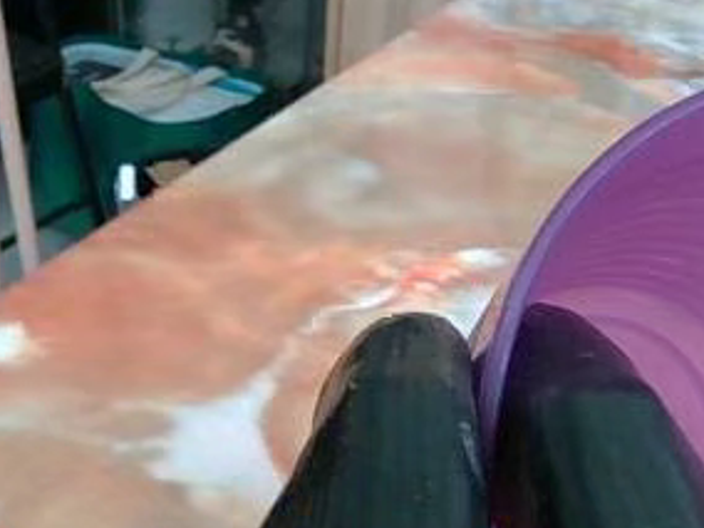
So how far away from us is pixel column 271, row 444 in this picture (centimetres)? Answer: 22.9 cm
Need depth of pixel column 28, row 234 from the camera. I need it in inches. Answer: 41.3 in
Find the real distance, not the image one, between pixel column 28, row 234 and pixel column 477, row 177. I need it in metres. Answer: 0.788 m
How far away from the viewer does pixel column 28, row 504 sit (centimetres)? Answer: 21.0 cm
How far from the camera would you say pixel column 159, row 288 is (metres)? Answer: 0.282 m
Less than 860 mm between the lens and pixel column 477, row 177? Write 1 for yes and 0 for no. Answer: 1
